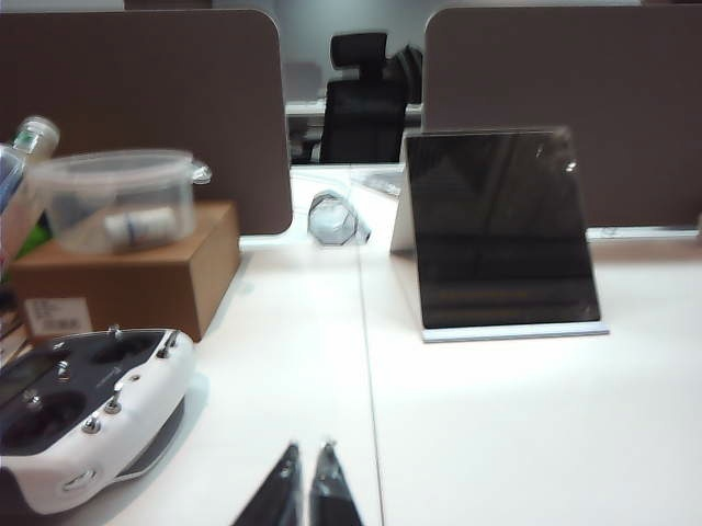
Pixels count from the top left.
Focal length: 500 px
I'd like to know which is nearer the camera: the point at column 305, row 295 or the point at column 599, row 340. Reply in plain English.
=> From the camera's viewpoint, the closer of the point at column 305, row 295 and the point at column 599, row 340 is the point at column 599, row 340.
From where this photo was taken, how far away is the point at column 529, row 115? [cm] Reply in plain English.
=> The point at column 529, row 115 lies at roughly 72.0 cm from the camera.
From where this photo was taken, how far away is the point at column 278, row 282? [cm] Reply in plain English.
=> The point at column 278, row 282 has a depth from the camera of 66.6 cm.
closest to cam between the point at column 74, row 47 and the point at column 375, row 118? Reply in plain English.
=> Depth-wise, of the point at column 74, row 47 and the point at column 375, row 118, the nearer is the point at column 74, row 47.
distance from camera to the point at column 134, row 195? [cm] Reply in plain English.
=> From the viewpoint of this photo, the point at column 134, row 195 is 48.7 cm away.
